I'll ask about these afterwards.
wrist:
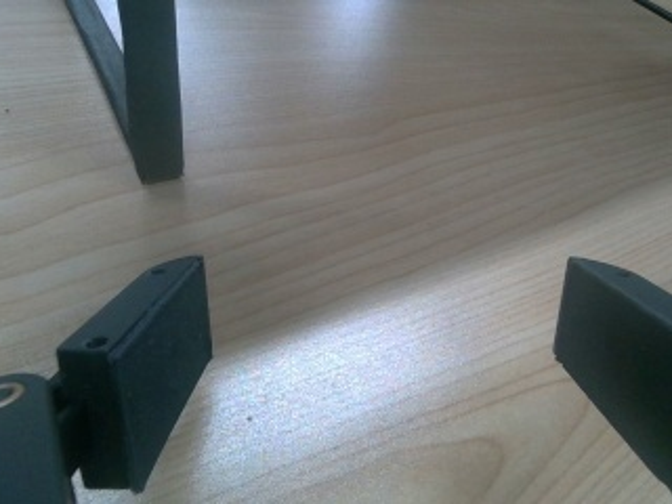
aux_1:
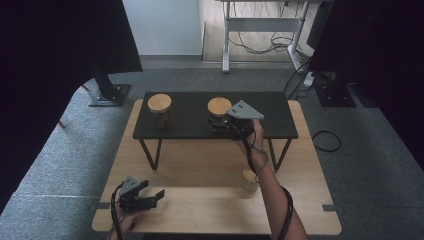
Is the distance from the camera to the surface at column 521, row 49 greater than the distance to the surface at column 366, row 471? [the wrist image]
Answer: yep
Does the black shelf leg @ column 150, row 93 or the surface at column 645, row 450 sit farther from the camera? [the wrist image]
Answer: the black shelf leg @ column 150, row 93
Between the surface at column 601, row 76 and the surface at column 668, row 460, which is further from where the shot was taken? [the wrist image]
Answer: the surface at column 601, row 76
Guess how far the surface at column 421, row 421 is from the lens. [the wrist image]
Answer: around 11.8 centimetres
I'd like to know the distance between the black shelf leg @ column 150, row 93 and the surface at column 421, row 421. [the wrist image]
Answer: around 11.3 centimetres
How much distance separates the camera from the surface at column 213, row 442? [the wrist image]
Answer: around 10.6 centimetres
